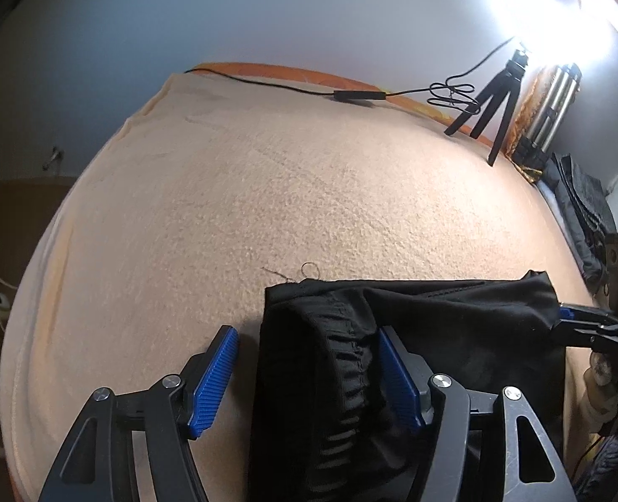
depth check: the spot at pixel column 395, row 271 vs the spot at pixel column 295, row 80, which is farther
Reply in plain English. It's the spot at pixel column 295, row 80.
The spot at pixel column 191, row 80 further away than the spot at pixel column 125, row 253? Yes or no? yes
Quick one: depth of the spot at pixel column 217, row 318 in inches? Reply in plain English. Depth: 4.7 inches.
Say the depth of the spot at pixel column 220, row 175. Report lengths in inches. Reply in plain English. Roughly 6.8 inches from the viewpoint.
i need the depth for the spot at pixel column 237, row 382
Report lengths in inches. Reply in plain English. Close to 4.2 inches.
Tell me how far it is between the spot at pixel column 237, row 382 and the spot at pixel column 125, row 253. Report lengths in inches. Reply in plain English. roughly 3.9 inches
